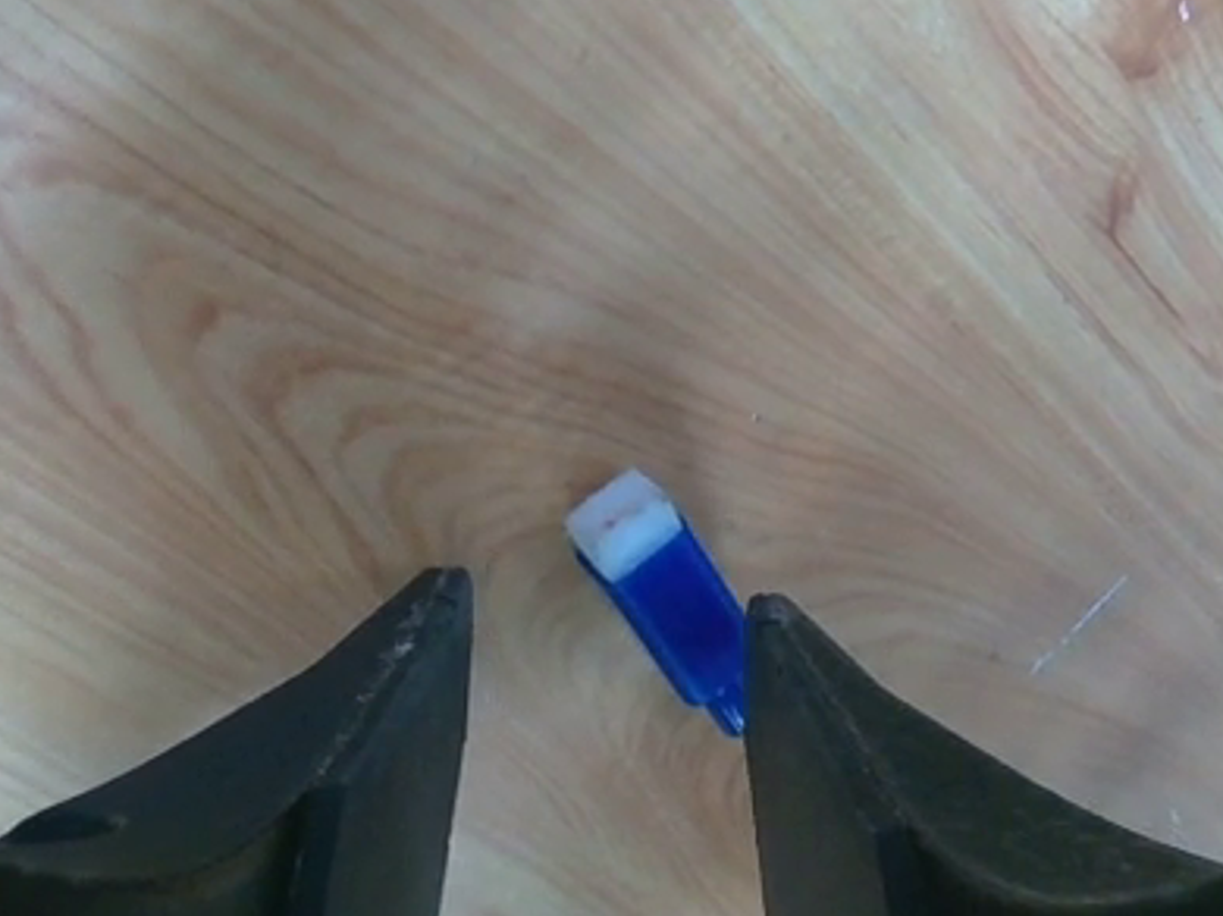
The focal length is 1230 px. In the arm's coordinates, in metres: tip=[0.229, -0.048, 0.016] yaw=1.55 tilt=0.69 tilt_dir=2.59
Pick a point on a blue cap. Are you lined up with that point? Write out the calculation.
Blue cap: at (638, 547)
Spot straight below the gripper: (579, 594)
Offset right in the image ≈ 0.003 m
Offset up in the image ≈ 0.009 m
Image right, in the arm's axes = (cos(yaw), sin(yaw)) = (cos(1.55), sin(1.55)) = (0.021, 1.000)
Image up, in the arm's axes = (-sin(yaw), cos(yaw)) = (-1.000, 0.021)
Move = offset right × image right + offset up × image up = 0.003 × (0.021, 1.000) + 0.009 × (-1.000, 0.021) = (-0.009, 0.003) m
Goal = tip + move = (0.229, -0.048) + (-0.009, 0.003) = (0.220, -0.045) m
Length of the move = √((-0.009)² + 0.003²) = 0.009 m
Lined up (within 0.02 m)? 0.009 < 0.02, so yes
